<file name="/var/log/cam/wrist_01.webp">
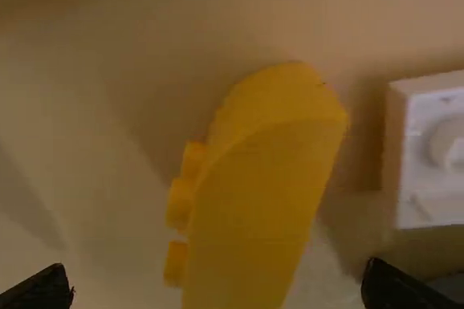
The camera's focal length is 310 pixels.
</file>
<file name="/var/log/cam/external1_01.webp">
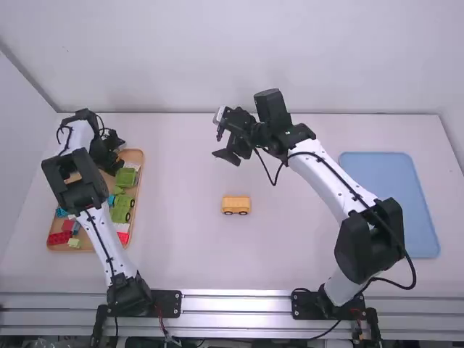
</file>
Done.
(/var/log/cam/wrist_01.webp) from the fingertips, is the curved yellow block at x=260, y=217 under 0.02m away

No

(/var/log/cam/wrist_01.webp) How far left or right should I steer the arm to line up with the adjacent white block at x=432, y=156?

Right 0.045m

